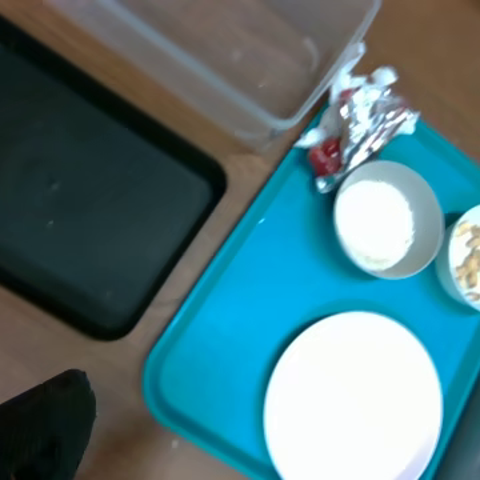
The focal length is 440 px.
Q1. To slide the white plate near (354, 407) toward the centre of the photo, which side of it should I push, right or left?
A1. right

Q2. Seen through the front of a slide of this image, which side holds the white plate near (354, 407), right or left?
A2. right

